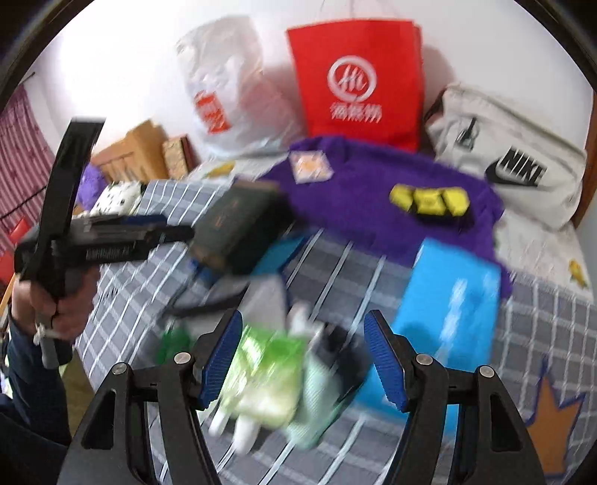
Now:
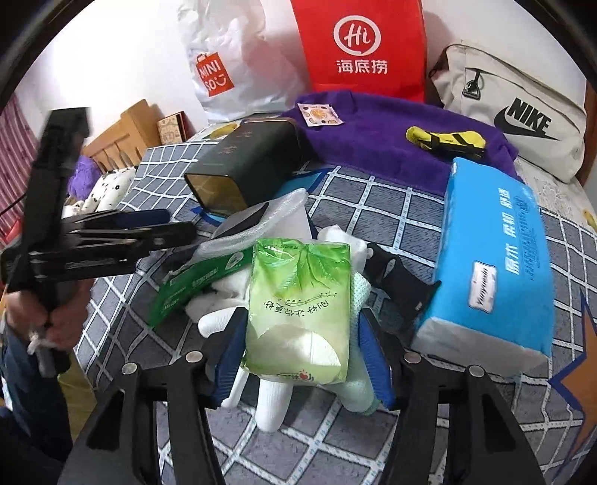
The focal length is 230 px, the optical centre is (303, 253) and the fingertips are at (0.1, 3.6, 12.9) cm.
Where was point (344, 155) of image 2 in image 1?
[327, 218]
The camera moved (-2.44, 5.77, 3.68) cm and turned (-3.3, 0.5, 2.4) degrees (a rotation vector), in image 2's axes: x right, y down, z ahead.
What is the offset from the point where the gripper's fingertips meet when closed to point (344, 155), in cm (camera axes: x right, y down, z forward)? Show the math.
In image 1: (327, 218)
Lens distortion: too large to triangulate
Depth by eye ≈ 24.0 cm
Right of the camera ≈ 4.6 cm
Down from the camera ≈ -11.1 cm
From the fingertips = (right, down, depth) - fingertips = (4.6, -11.1, 24.0) - (0.1, 3.6, 12.9) = (4.5, -14.7, 11.1) cm
Would the fingertips close on that exact spot? no
